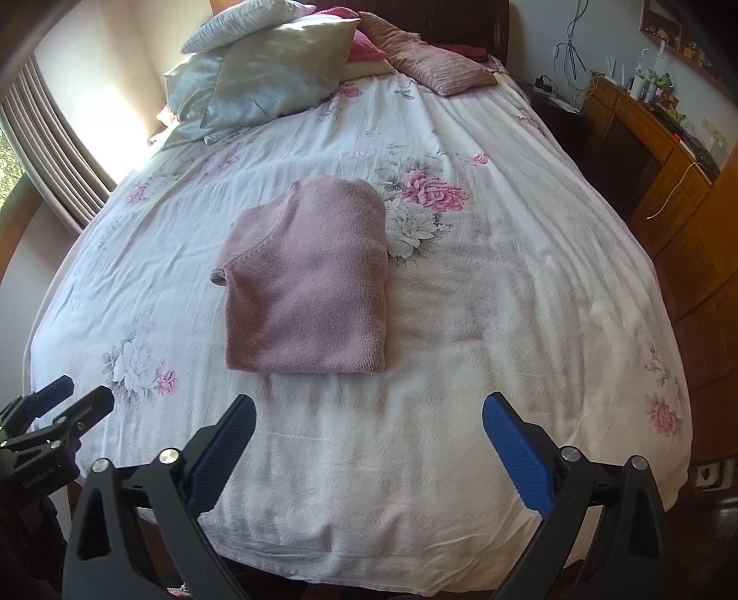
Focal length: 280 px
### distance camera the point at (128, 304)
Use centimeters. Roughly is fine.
41 centimeters.

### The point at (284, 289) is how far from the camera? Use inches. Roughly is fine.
14 inches.

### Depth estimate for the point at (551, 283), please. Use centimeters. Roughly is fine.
37 centimeters.

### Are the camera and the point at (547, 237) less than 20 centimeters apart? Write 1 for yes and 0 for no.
0

